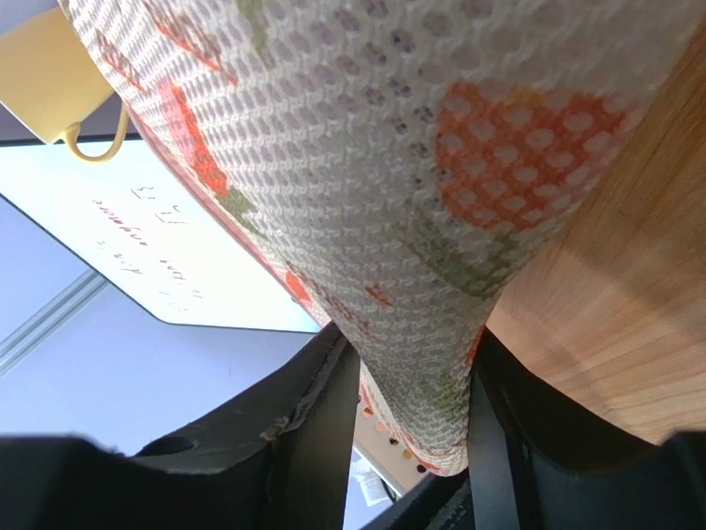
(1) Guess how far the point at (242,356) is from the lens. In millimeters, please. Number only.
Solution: 1052
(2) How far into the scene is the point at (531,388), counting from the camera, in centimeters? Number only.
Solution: 9.0
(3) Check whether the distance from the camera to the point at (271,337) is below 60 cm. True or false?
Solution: False.
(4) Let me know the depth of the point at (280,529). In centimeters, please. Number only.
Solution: 6.3
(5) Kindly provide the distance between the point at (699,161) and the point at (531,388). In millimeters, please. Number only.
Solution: 46
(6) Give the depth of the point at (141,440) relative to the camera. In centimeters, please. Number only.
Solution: 101.7
